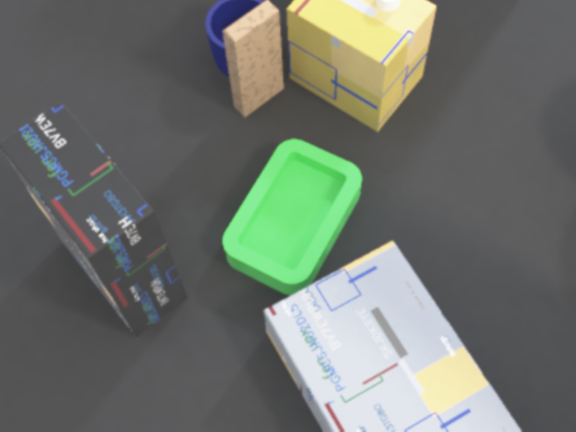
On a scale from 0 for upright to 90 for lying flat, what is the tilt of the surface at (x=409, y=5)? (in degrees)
90°.
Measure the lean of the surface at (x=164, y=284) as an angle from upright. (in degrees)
0°.
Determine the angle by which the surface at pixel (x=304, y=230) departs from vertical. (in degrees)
90°.
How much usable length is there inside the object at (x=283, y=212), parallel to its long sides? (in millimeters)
64 millimetres.
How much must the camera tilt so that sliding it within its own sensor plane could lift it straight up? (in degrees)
65°.
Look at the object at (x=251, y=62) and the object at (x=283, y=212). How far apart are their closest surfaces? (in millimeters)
36 millimetres.
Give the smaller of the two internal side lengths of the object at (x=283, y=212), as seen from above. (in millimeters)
36 millimetres.
